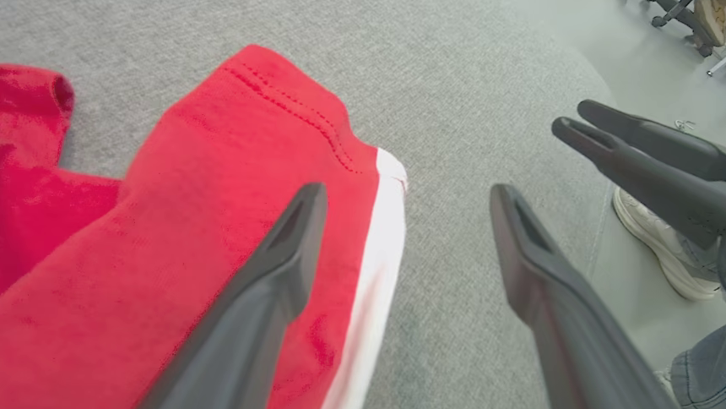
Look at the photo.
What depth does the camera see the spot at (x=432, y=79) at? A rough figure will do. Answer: Estimated at 0.23 m.
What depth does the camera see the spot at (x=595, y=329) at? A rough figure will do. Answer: Estimated at 0.07 m.
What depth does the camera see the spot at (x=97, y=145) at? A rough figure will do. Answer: Estimated at 0.14 m.
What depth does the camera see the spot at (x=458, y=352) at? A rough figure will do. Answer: Estimated at 0.15 m.
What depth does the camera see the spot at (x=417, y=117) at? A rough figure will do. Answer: Estimated at 0.21 m.
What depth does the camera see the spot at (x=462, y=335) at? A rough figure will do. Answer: Estimated at 0.15 m.
